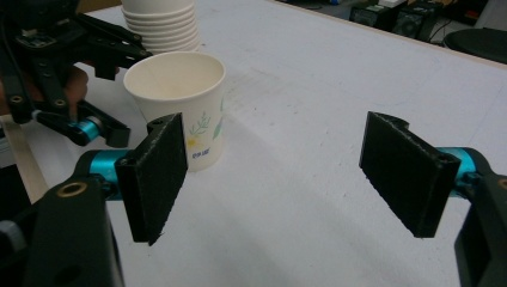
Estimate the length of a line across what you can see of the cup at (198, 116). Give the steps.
Actual size ≈ 9.2 cm
Opposite edges: (161, 54), (220, 151)
Apparent size = √((220 − 161)² + (151 − 54)²) = 114 px
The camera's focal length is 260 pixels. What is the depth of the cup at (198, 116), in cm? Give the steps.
Distance from the camera = focal length × actual size ÷ apparent size = 260 × 9.2 ÷ 114 = 21.0 cm
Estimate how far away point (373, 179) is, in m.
0.105
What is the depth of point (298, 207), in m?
0.197
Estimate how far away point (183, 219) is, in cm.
19.1
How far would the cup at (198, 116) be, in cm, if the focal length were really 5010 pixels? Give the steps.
Distance from the camera = focal length × actual size ÷ apparent size = 5010 × 9.2 ÷ 114 = 404.3 cm
